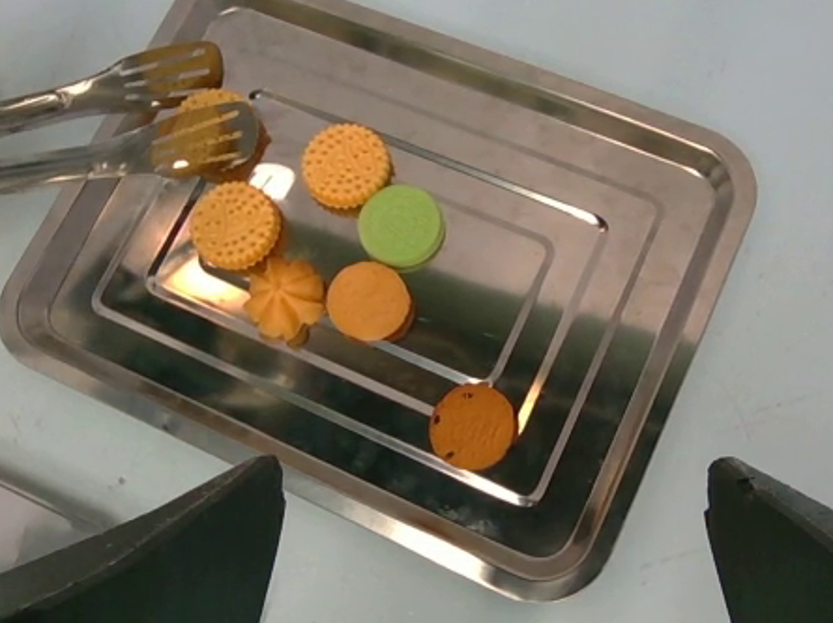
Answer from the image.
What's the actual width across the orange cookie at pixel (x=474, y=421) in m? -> 0.042 m
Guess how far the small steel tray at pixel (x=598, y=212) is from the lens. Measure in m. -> 0.388 m
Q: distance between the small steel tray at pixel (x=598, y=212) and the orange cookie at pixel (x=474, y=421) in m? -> 0.130 m
